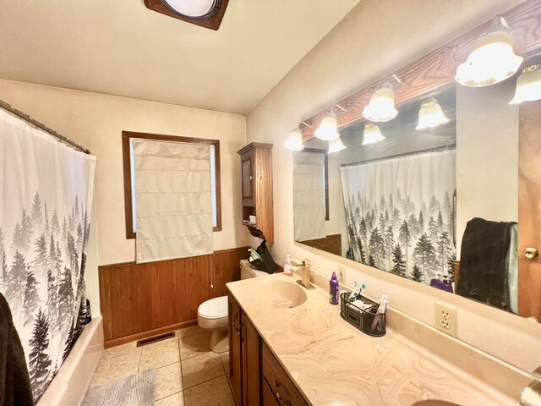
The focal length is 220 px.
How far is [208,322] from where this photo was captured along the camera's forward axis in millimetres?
1867

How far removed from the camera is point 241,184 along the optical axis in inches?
98.6

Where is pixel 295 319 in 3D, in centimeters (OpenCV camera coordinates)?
(12, 58, 108)

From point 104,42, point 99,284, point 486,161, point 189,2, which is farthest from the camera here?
point 99,284

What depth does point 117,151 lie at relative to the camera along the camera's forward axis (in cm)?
213

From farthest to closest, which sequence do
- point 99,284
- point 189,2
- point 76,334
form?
point 99,284 > point 76,334 > point 189,2

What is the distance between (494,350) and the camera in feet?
2.31

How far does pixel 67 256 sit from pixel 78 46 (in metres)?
1.40

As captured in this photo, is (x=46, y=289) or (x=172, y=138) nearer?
(x=46, y=289)

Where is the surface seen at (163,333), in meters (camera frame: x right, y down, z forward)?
(-1.14, 1.39, 2.30)

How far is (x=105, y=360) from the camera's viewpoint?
195 centimetres

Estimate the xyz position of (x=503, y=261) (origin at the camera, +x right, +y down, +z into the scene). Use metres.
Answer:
(0.73, 0.18, 0.67)

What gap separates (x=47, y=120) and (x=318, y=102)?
2320 millimetres

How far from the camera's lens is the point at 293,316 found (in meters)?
1.11

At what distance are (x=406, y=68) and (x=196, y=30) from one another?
1195mm

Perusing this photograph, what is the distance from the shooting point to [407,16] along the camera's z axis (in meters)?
0.94

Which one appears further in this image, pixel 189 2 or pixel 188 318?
pixel 188 318

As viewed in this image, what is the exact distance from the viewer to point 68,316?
59.7 inches

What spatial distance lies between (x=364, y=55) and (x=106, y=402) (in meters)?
2.78

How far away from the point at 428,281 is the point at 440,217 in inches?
10.4

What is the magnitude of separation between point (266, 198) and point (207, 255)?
3.46 feet

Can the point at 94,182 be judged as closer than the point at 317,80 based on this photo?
No

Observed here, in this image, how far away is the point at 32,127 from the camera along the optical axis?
1149 millimetres
